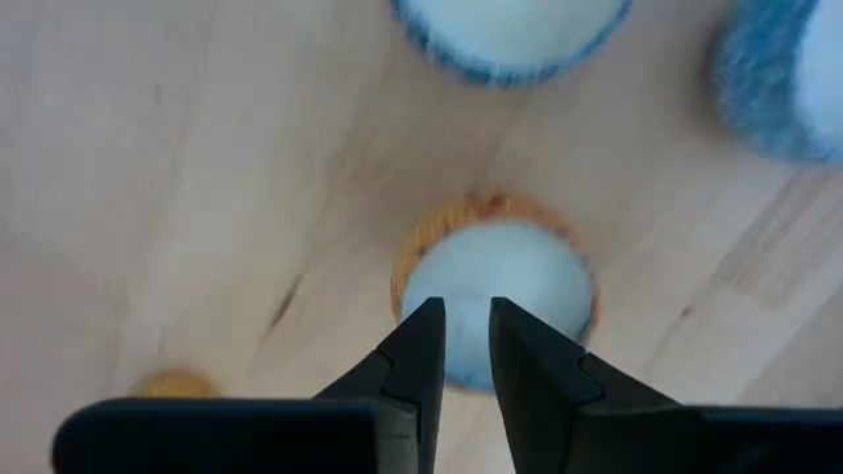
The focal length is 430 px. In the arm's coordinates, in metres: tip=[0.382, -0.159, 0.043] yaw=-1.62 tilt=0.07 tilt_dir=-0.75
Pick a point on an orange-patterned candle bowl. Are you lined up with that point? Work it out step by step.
Orange-patterned candle bowl: at (494, 290)
Going straight down, the gripper lands at: (460, 300)
Error right in the image ≈ 0.009 m
Error up in the image ≈ 0.004 m
Image right, in the arm's axes = (cos(yaw), sin(yaw)) = (cos(-1.62), sin(-1.62)) = (-0.049, -0.999)
Image up, in the arm's axes = (-sin(yaw), cos(yaw)) = (0.999, -0.049)
Move = error right × image right + error up × image up = 0.009 × (-0.049, -0.999) + 0.004 × (0.999, -0.049) = (0.004, -0.009) m
Goal = tip + move = (0.382, -0.159) + (0.004, -0.009) = (0.386, -0.168) m
Length of the move = √(0.004² + (-0.009)²) = 0.010 m
Lined up (within 0.02 m)? 0.010 < 0.02, so yes
